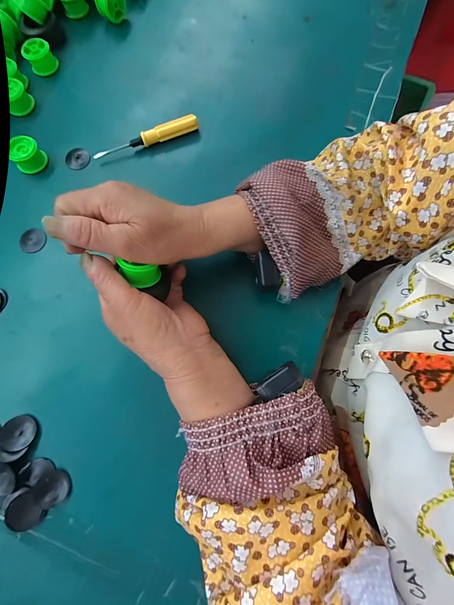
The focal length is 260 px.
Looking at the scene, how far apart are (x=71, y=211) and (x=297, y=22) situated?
0.403 m

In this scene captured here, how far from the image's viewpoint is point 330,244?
22.7 centimetres

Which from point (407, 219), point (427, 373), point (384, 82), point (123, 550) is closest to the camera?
point (427, 373)

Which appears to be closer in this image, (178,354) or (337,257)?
(178,354)

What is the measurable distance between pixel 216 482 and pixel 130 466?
0.115 m

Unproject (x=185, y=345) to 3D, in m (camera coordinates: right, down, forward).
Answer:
(-0.031, 0.031, 0.190)

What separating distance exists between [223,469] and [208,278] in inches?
7.02

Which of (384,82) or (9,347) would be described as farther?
(384,82)

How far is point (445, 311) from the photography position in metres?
0.154

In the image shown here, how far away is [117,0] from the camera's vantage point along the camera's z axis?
33.9 cm

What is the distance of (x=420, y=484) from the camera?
13.8 cm

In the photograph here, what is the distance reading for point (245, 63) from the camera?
33.7cm

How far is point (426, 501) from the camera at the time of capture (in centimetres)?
13.2

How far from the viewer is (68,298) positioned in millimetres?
262

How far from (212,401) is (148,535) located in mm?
142

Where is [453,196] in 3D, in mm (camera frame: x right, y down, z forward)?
(143, -67, 164)

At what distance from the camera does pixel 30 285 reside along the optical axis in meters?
0.265

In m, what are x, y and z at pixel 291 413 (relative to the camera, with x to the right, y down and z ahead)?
(0.043, 0.075, 0.175)

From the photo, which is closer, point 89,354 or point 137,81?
point 89,354

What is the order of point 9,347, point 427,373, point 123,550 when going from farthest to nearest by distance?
point 9,347
point 123,550
point 427,373

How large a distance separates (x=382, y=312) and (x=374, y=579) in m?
0.159

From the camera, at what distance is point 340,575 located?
132mm

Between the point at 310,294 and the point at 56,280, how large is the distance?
260mm
